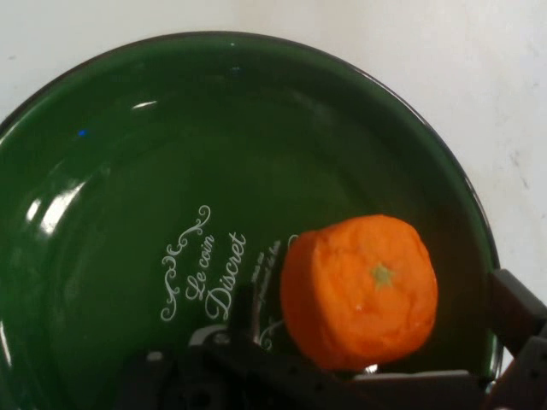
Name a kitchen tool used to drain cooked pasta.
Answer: A colander
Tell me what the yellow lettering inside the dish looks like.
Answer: The lettering is white rather than yellow, in a fancy script with curly flourishes.
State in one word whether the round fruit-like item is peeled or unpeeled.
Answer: Unpeeled
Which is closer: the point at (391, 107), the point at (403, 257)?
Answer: The point at (403, 257).
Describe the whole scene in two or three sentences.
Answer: A glossy green bowl with white decorative lettering sits on a white surface. An orange, citrus-like fruit with a pale green stem spot rests inside it. Dark gripper parts reach in from the bottom and right edges of the photo.
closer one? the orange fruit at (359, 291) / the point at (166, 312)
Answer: The orange fruit at (359, 291) is nearer.
